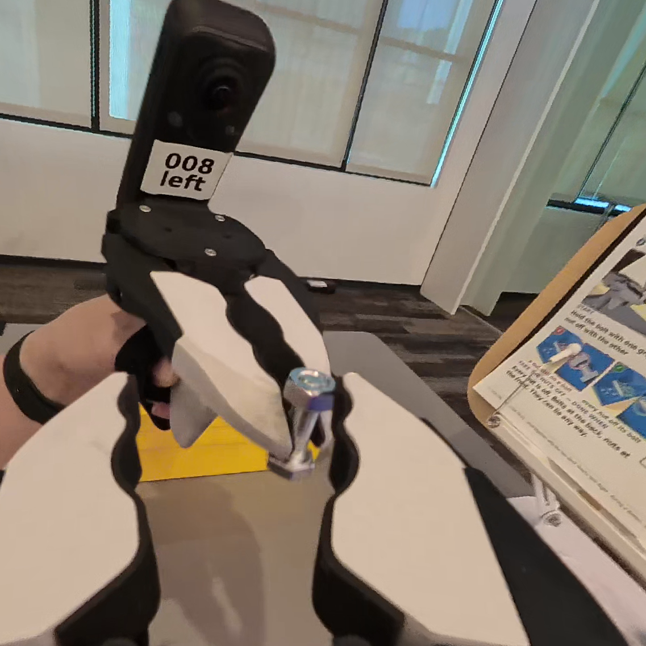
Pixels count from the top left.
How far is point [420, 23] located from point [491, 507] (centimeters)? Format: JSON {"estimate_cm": 352.4}
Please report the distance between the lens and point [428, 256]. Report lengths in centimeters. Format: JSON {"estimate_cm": 381.4}
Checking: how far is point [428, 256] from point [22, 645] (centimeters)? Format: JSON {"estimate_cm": 387.7}
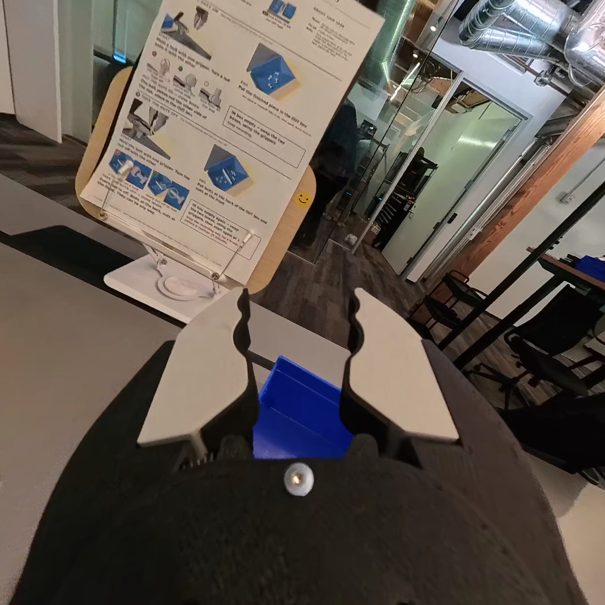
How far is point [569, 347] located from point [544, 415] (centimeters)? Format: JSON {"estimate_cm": 224.4}
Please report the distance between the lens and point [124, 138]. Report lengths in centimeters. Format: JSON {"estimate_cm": 38.4}
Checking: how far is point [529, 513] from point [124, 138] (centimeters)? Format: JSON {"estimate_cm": 54.3}
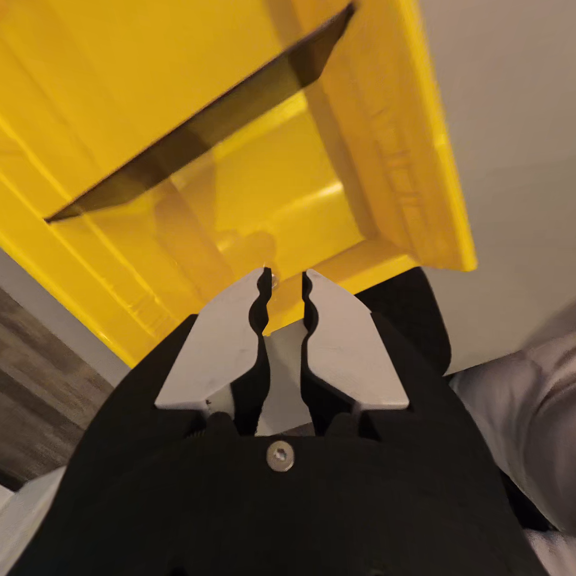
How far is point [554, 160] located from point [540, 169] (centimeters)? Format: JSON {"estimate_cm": 1.1}
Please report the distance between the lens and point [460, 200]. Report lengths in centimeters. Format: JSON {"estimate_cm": 11.7}
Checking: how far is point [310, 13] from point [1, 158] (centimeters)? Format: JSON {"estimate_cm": 19.7}
